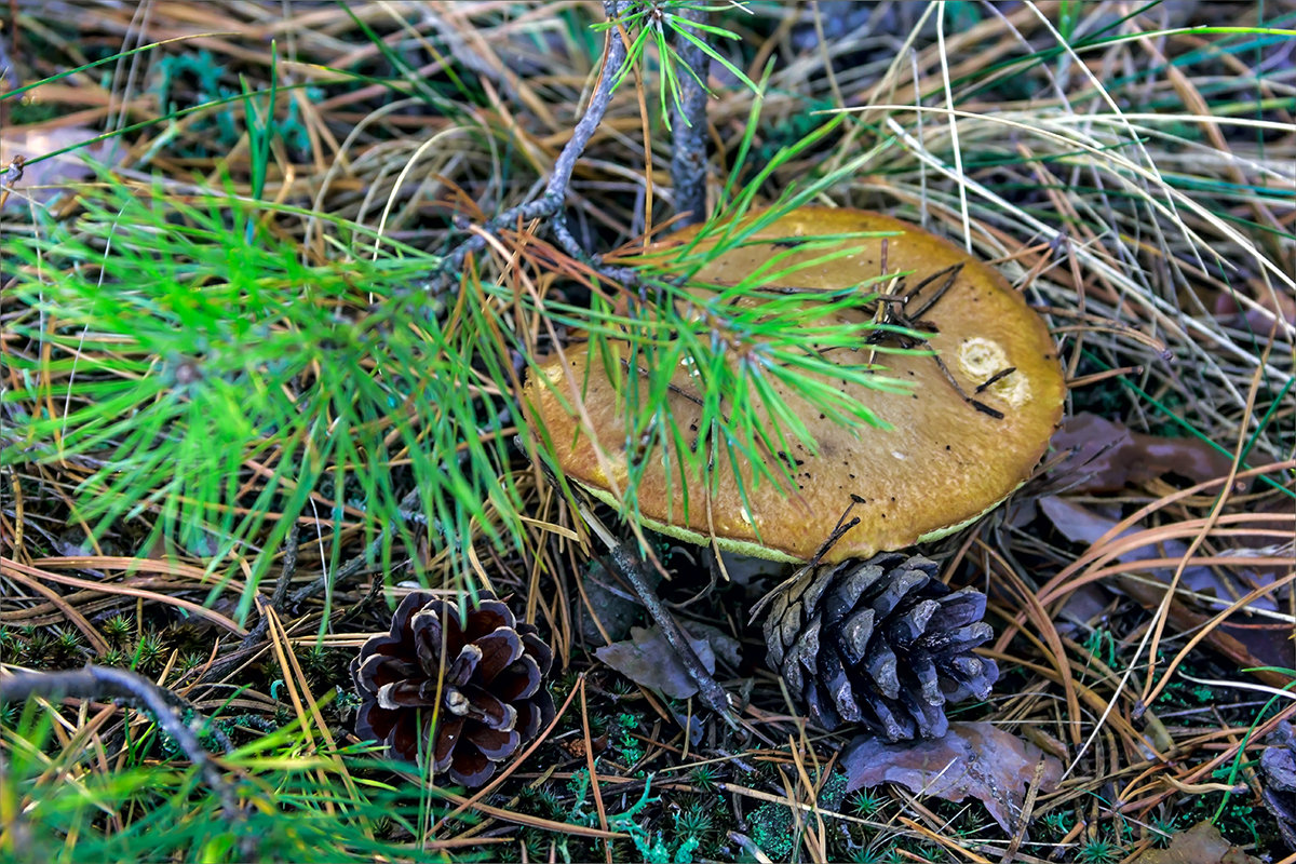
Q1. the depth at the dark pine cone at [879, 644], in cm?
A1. roughly 22.8 cm

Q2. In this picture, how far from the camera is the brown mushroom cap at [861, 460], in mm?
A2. roughly 225 mm

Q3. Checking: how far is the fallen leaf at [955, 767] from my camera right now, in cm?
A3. roughly 23.0 cm

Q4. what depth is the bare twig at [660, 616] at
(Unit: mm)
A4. roughly 237 mm

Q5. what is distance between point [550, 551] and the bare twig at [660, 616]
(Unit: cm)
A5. roughly 3.1 cm

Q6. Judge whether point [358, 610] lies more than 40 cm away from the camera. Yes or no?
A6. no

